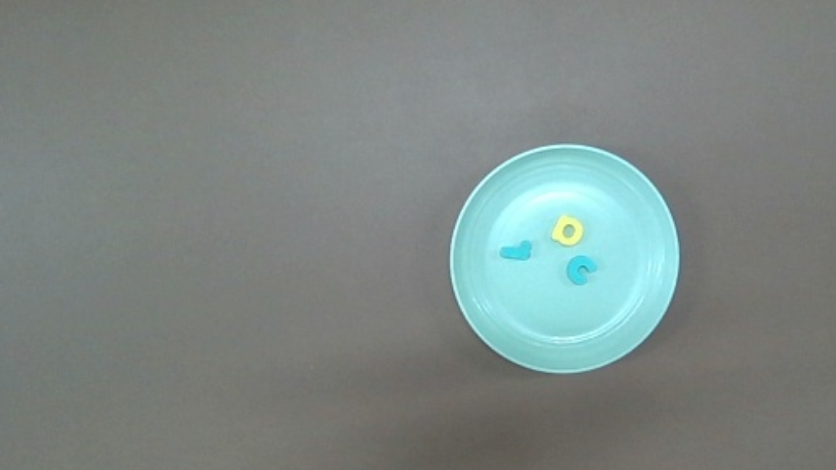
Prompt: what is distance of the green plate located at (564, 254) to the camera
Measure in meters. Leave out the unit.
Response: 0.568

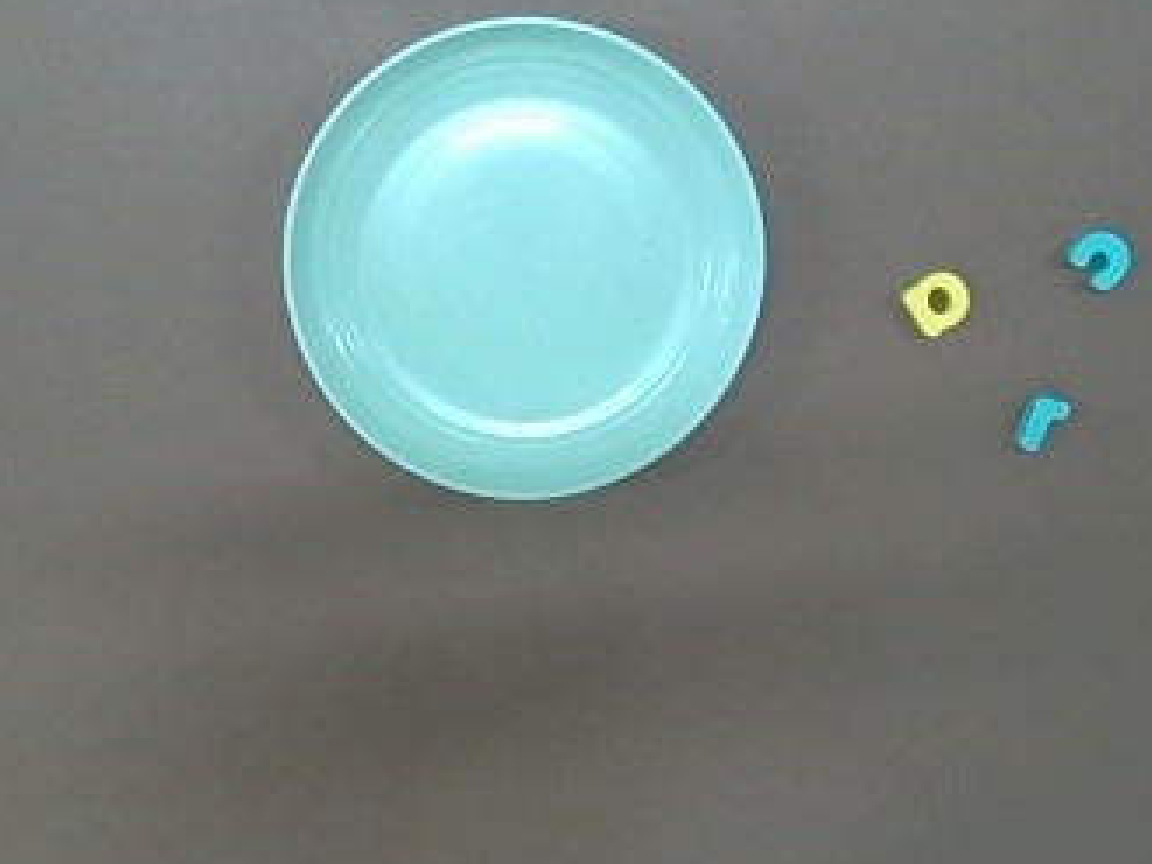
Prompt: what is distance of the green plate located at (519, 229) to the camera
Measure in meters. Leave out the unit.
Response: 0.572

